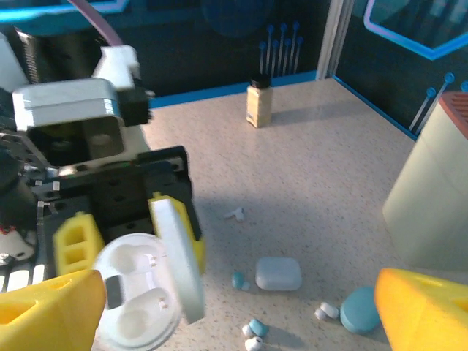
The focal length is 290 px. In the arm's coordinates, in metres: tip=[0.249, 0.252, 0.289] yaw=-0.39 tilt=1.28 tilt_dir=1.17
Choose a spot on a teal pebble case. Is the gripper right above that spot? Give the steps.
Teal pebble case: pixel (360, 308)
Going straight down, the gripper lands: below the image
Offset right in the image ≈ 0.153 m
Offset up in the image ≈ 0.094 m
Image right, in the arm's axes = (cos(yaw), sin(yaw)) = (cos(-0.39), sin(-0.39)) = (0.925, -0.380)
Image up, in the arm's axes = (-sin(yaw), cos(yaw)) = (0.380, 0.925)
Move = offset right · image right + offset up · image up = 0.153 · (0.925, -0.380) + 0.094 · (0.380, 0.925) = (0.177, 0.029) m
Target = tip + move = (0.249, 0.252) + (0.177, 0.029) = (0.426, 0.281) m
Length of the move = √(0.177² + 0.029²) = 0.179 m
Lined up (within 0.02 m)? 0.179 ≥ 0.02, so no
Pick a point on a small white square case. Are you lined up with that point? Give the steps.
Small white square case: pixel (278, 273)
Going straight down, the gripper lands: below the image
Offset right in the image ≈ 0.062 m
Offset up in the image ≈ 0.142 m
Image right, in the arm's axes = (cos(yaw), sin(yaw)) = (cos(-0.39), sin(-0.39)) = (0.925, -0.380)
Image up, in the arm's axes = (-sin(yaw), cos(yaw)) = (0.380, 0.925)
Move = offset right · image right + offset up · image up = 0.062 · (0.925, -0.380) + 0.142 · (0.380, 0.925) = (0.111, 0.108) m
Target = tip + move = (0.249, 0.252) + (0.111, 0.108) = (0.360, 0.360) m
Length of the move = √(0.111² + 0.108²) = 0.155 m
Lined up (within 0.02 m)? 0.155 ≥ 0.02, so no
